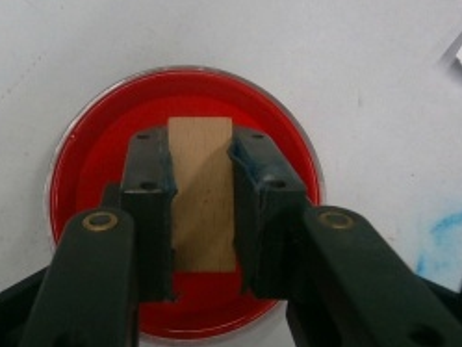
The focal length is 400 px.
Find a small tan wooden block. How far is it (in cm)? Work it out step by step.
Location: (199, 136)
Edges: (199, 117), (203, 269)
Size in pixels = √((203 − 199)² + (269 − 117)²) = 152 px
Actual size ≈ 3.5 cm
Depth = focal length × actual size ÷ size in pixels = 400 × 3.5 ÷ 152 = 9.2 cm
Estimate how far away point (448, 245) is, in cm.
12.5
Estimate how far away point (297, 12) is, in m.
0.13
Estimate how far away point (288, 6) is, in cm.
13.4
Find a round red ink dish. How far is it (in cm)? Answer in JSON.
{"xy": [169, 91], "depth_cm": 11.9}
